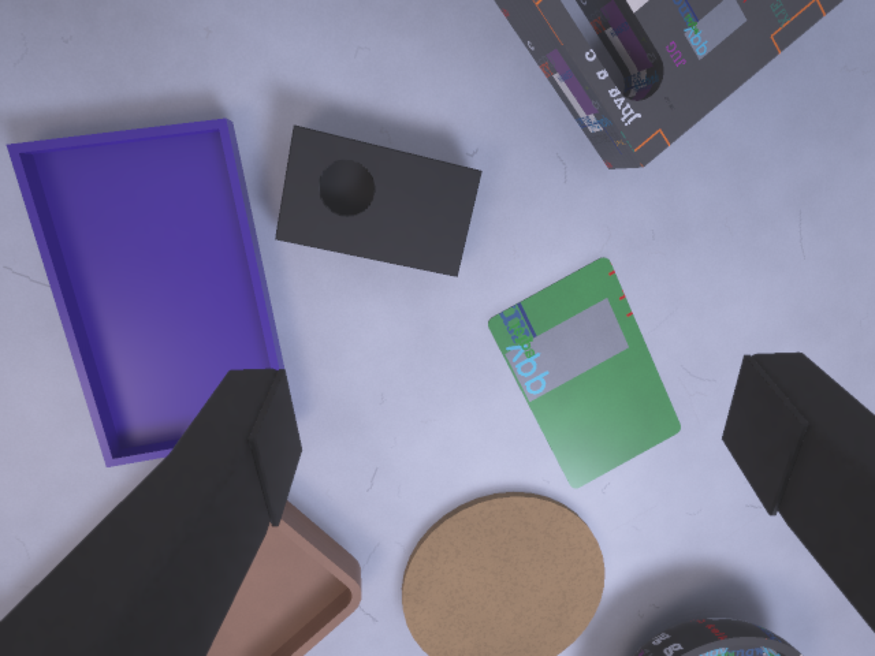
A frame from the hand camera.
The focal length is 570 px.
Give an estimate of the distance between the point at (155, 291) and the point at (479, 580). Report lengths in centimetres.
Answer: 17.4 centimeters
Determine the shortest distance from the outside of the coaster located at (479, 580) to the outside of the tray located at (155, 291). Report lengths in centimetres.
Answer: 7.2 centimeters
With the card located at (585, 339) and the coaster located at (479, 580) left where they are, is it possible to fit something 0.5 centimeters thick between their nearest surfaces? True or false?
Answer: True
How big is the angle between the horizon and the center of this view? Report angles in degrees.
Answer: 74°
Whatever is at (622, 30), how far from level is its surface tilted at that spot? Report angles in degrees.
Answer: 90°
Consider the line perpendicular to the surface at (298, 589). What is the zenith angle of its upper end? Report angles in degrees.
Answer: 0°
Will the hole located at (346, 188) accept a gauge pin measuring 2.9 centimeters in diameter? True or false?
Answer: False
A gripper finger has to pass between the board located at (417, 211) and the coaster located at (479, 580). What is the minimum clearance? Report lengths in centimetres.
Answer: 9.7 centimeters
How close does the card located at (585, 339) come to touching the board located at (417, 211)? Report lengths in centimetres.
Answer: 2.5 centimeters
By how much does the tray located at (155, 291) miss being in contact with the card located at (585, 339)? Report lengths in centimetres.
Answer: 7.9 centimeters
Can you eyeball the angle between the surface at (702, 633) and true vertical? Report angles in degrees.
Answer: 11°
